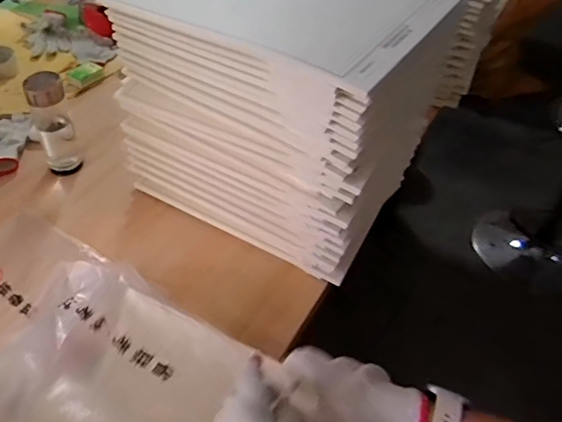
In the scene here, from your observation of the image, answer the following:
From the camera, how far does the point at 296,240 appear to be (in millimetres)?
692

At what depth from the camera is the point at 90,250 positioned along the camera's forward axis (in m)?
0.723

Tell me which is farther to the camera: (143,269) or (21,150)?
(21,150)

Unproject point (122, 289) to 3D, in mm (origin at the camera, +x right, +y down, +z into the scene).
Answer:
(-196, 97, 581)

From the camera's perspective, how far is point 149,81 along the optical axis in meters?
0.640

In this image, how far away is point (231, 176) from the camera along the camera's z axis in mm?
670

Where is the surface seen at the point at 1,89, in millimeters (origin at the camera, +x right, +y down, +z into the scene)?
(-613, -265, 948)

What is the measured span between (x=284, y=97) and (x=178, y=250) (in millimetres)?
333

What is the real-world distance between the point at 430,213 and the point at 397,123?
1183 mm

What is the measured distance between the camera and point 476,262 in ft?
5.491

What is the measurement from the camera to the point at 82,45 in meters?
1.097

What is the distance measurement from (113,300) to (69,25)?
0.882 meters

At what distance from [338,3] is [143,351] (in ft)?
1.824

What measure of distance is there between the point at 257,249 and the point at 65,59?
2.255 ft

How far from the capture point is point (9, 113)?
0.926 metres

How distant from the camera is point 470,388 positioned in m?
1.645

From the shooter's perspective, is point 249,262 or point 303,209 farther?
point 249,262

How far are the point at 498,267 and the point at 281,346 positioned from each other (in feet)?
3.819

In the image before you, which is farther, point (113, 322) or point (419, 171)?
point (419, 171)

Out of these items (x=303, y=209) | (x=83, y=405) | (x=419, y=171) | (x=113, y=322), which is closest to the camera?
(x=83, y=405)

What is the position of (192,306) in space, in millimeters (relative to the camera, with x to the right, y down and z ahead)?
(-132, 138, 709)

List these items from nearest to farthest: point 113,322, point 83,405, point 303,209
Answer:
point 83,405, point 113,322, point 303,209

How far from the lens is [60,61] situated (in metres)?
1.027
